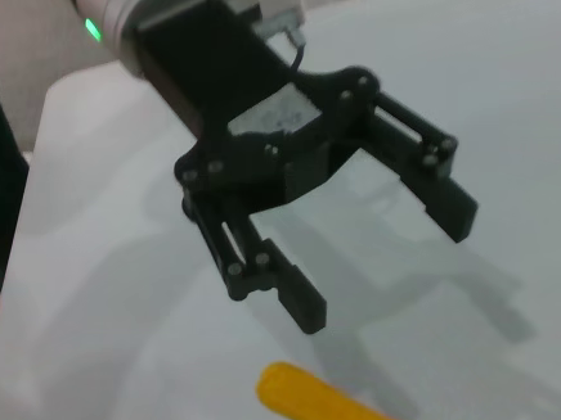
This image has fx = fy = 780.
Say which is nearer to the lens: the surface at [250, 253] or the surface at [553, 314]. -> The surface at [250, 253]
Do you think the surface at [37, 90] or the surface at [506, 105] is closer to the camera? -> The surface at [506, 105]
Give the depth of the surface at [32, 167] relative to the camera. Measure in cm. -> 57.7 cm
